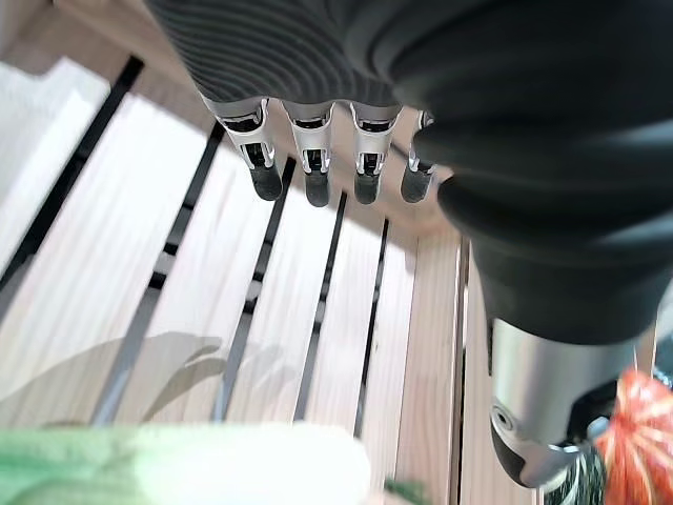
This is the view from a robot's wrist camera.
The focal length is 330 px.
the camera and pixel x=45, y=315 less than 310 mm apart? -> yes
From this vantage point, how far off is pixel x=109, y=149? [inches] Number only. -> 9.2
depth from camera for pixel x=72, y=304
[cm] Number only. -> 20.6
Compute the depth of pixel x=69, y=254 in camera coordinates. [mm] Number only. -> 210
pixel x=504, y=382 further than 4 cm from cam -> yes
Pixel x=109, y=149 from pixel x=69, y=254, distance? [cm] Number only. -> 7.9
